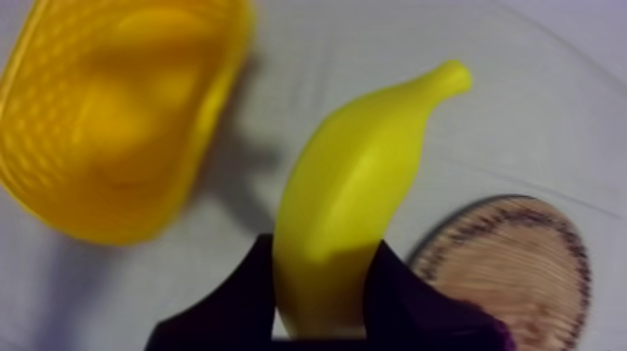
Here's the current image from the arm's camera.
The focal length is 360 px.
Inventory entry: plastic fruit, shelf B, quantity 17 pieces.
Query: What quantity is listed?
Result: The listed quantity is 17 pieces.
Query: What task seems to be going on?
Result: The gripper seems to be picking up or moving a banana.
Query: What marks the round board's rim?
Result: A band of dark markings runs around its rim.
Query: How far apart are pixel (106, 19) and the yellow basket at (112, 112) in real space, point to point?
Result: 9.6 cm
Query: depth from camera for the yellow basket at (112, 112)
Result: 31.4 cm
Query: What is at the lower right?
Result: It is a round wooden board.
